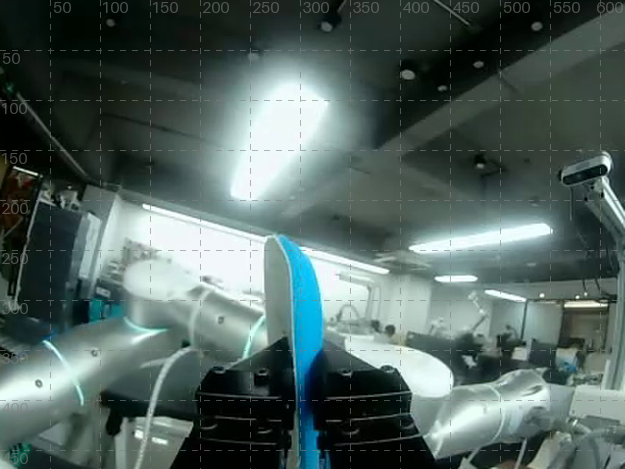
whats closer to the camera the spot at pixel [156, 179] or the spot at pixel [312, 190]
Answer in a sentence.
Checking the spot at pixel [156, 179] against the spot at pixel [312, 190], the one with less depth is the spot at pixel [312, 190].
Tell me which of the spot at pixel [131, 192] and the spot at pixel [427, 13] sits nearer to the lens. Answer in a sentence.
Weighing the spot at pixel [131, 192] against the spot at pixel [427, 13] for camera distance, the nearer is the spot at pixel [427, 13].
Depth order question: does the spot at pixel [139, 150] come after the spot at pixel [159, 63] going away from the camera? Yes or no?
Yes.
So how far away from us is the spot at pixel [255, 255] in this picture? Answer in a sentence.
The spot at pixel [255, 255] is at a depth of 616 cm.
